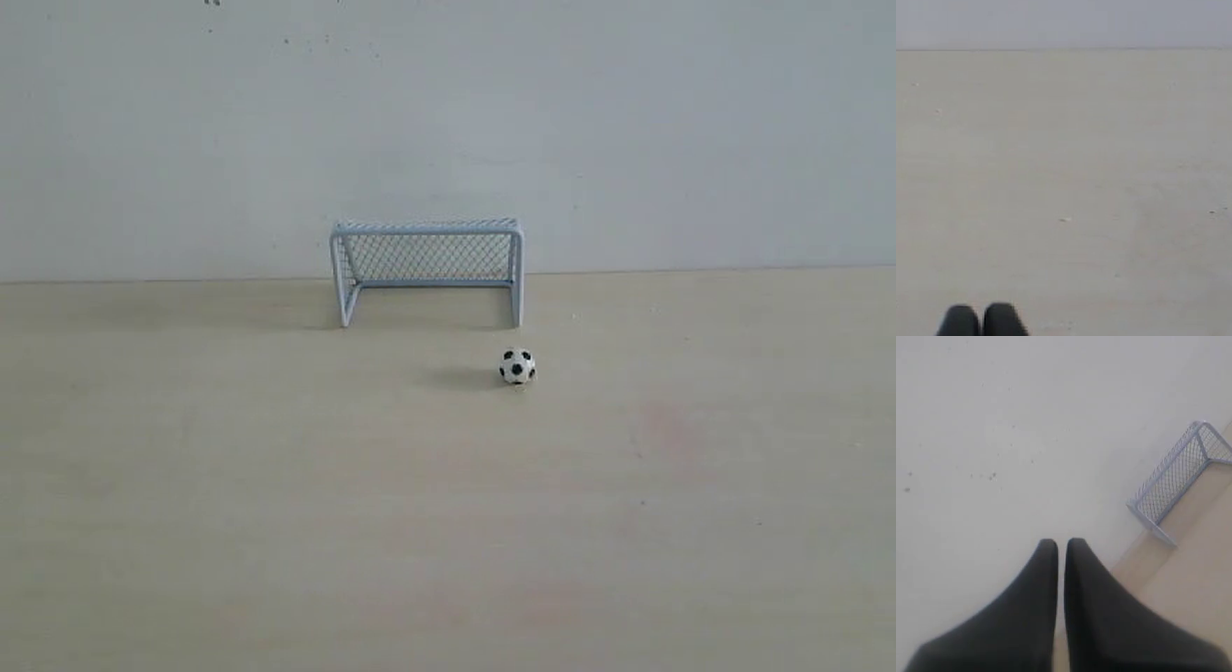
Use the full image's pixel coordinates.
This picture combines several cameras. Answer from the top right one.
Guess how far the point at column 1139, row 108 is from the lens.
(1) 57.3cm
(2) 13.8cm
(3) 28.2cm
(1) 57.3cm
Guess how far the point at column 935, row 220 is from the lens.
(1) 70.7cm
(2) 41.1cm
(2) 41.1cm
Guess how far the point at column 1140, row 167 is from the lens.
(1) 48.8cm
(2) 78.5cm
(1) 48.8cm
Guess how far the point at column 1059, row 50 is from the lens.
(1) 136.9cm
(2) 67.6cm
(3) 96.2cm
(2) 67.6cm
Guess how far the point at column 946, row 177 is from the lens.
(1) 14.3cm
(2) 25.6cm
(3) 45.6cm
(3) 45.6cm
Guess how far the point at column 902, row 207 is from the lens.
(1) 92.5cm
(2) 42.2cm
(2) 42.2cm
